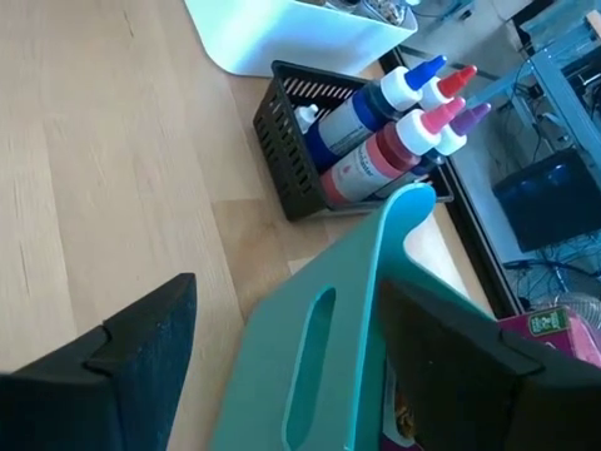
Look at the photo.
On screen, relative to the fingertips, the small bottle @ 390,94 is higher.
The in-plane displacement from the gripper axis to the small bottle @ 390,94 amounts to 0.081 m to the right and 0.040 m up.
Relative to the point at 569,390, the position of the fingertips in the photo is higher.
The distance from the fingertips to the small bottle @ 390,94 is 0.210 m.
